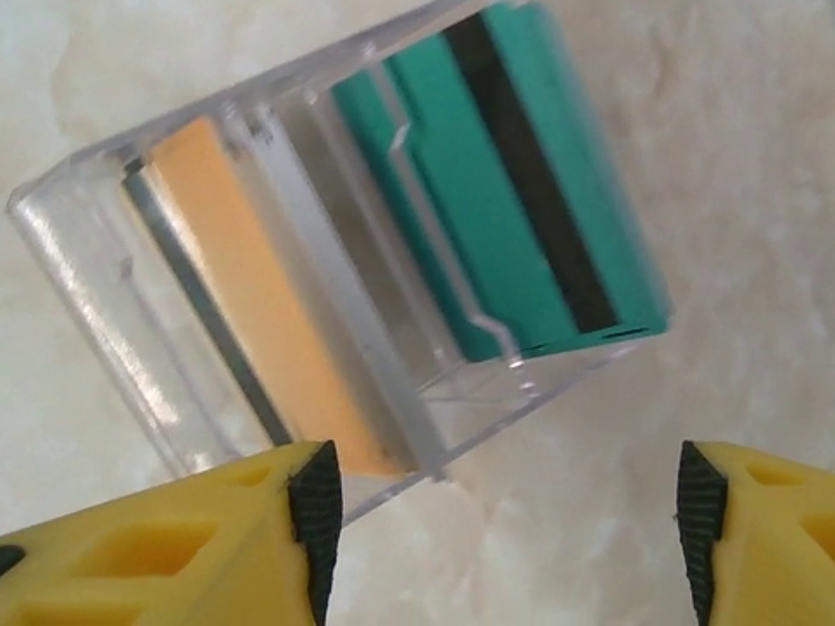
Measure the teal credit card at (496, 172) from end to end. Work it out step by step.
Physical size: about 8.8 cm
Edge pixels: (433, 37), (579, 348)
Size in pixels = sqrt((579 - 433)^2 + (348 - 37)^2) = 344 px
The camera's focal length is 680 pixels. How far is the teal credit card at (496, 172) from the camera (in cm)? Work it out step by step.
Depth = focal length * physical size / size in pixels = 680 * 8.8 / 344 = 17.4 cm
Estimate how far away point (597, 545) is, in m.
0.25
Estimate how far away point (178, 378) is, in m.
0.18
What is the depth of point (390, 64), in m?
0.17
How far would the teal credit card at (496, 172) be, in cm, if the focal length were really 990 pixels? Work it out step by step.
Depth = focal length * physical size / size in pixels = 990 * 8.8 / 344 = 25.3 cm
